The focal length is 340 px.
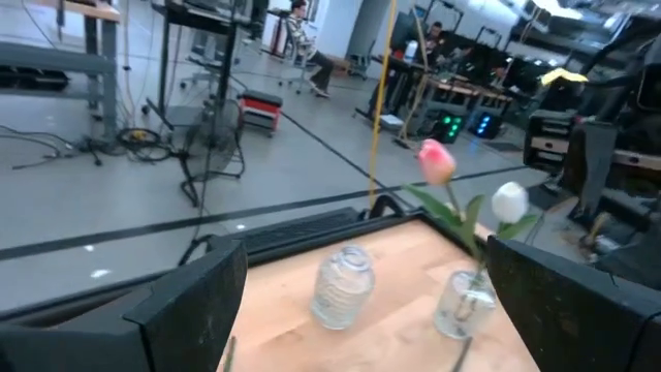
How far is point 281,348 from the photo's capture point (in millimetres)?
384

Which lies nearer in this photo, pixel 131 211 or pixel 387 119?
pixel 131 211

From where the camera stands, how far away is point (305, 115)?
415.5 cm

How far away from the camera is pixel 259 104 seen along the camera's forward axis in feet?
10.314

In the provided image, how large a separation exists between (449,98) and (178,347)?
5146 millimetres

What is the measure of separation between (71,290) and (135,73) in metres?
2.617

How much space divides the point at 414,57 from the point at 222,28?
7.528 feet

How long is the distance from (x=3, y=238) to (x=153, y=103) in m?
1.691

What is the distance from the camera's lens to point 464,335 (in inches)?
19.01

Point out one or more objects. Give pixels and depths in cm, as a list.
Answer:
- vases (341, 287): 40.2 cm

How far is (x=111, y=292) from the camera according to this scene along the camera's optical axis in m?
0.364

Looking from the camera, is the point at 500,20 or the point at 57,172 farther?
the point at 500,20

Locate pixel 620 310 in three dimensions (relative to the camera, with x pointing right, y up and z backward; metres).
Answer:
(0.053, -0.023, -0.061)

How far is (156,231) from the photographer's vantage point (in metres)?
1.681

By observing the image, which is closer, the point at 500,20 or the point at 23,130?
the point at 23,130

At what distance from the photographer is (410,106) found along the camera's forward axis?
4432mm

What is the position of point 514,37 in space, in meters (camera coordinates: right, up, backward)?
(2.557, 2.131, -4.664)

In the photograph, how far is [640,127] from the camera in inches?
10.15
